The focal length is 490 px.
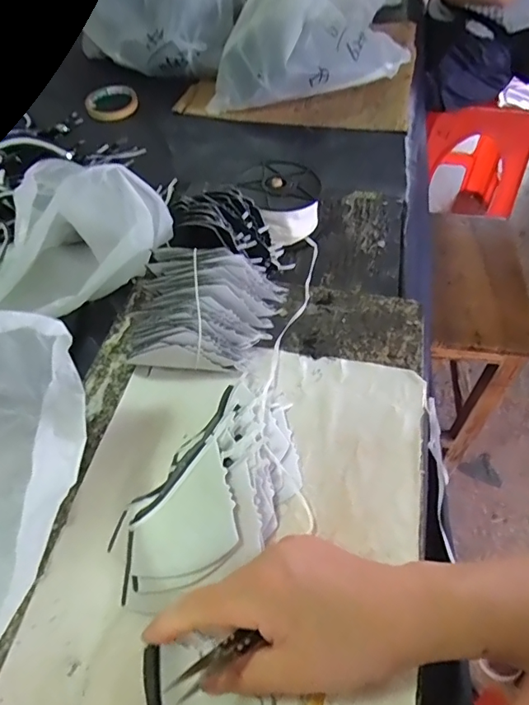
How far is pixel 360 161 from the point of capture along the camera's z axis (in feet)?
2.33

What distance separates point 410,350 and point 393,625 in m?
0.26

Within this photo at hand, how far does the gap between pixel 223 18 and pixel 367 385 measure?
2.320 feet

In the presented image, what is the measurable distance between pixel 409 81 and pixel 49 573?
874mm

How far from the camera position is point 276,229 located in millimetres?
525

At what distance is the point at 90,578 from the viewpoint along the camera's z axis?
0.33m

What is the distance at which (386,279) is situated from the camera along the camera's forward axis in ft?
1.71

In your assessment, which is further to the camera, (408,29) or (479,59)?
(479,59)

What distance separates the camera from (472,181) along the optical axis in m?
1.76

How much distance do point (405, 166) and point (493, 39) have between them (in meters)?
0.76

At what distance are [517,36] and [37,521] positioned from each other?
1.42 metres

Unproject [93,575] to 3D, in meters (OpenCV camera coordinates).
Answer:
(-0.117, 0.153, 0.333)

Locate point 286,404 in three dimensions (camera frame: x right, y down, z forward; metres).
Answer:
(0.019, 0.045, 0.416)

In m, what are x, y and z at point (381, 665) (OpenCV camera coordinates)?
(0.059, 0.159, 0.246)

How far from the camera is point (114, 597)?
0.32 metres

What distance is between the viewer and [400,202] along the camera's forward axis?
0.61m

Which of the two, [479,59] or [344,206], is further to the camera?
[479,59]

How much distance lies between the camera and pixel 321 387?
433 millimetres

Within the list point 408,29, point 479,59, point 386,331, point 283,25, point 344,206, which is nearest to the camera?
point 386,331

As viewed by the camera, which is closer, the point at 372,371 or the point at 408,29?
the point at 372,371

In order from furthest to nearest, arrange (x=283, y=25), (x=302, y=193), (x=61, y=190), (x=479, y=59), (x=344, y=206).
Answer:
1. (x=479, y=59)
2. (x=283, y=25)
3. (x=344, y=206)
4. (x=302, y=193)
5. (x=61, y=190)

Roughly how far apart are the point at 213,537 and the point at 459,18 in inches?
51.97

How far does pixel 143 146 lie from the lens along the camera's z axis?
723 mm
